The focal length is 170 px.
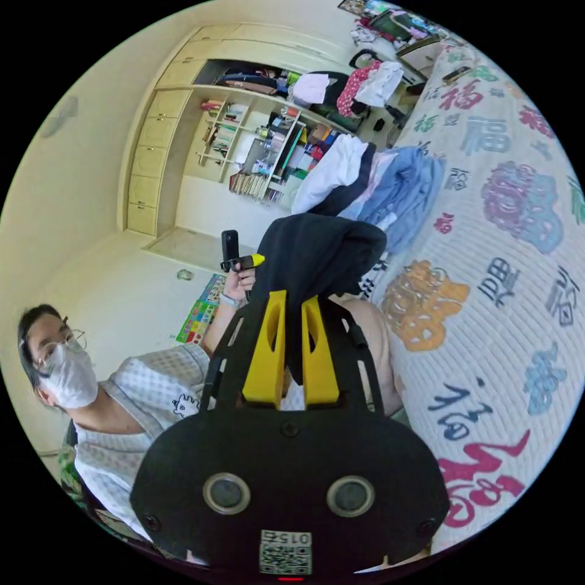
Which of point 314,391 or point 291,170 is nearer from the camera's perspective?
point 314,391

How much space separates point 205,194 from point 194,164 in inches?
19.98

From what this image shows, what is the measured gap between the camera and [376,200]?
28.5cm

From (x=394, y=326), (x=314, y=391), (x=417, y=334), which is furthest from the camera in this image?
(x=394, y=326)

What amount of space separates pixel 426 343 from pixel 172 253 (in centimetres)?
251.7

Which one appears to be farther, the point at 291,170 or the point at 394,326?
the point at 291,170

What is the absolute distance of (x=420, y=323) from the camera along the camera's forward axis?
0.25 m

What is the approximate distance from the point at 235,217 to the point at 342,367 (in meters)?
2.72

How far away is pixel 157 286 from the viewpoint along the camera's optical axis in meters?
1.38

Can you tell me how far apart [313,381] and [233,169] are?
2.63 meters

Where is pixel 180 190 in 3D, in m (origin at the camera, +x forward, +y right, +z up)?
(2.015, -1.757, 1.658)

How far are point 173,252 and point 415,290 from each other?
2.50 m

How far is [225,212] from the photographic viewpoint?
7.438ft

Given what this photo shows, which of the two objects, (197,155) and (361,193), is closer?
(361,193)

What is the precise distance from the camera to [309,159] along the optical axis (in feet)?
5.60

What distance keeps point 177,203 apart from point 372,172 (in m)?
3.03

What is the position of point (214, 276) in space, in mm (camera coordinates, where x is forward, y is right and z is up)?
(1834, -902, 237)

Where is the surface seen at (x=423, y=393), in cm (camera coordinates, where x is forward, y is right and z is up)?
(19.8, 20.8, -15.5)

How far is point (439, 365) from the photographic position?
0.19m

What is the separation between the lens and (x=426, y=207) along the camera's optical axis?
0.26 metres

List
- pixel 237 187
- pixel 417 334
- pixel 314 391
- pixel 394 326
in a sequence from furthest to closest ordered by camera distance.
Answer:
pixel 237 187, pixel 394 326, pixel 417 334, pixel 314 391

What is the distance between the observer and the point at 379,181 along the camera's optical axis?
0.26 meters

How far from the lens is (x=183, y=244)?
2.11 metres
